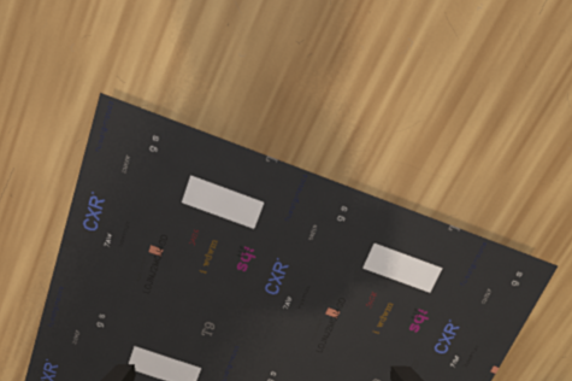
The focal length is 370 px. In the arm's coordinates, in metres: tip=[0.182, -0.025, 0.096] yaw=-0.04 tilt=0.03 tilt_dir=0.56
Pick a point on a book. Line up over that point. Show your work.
Book: at (270, 304)
Spot straight below the gripper: (258, 302)
Gap right in the picture ≈ 0.005 m
Gap up in the picture ≈ -0.001 m
Picture right, in the arm's axes = (cos(yaw), sin(yaw)) = (cos(-0.04), sin(-0.04)) = (0.999, -0.040)
Picture up, in the arm's axes = (-sin(yaw), cos(yaw)) = (0.040, 0.999)
Move = gap right × picture right + gap up × picture up = 0.005 × (0.999, -0.040) + (-0.001) × (0.040, 0.999) = (0.005, -0.001) m
New position = tip + move = (0.182, -0.025) + (0.005, -0.001) = (0.187, -0.026) m
Length of the move = √(0.005² + (-0.001)²) = 0.005 m
Lined up before the move (within 0.02 m)? 0.005 < 0.02, so yes
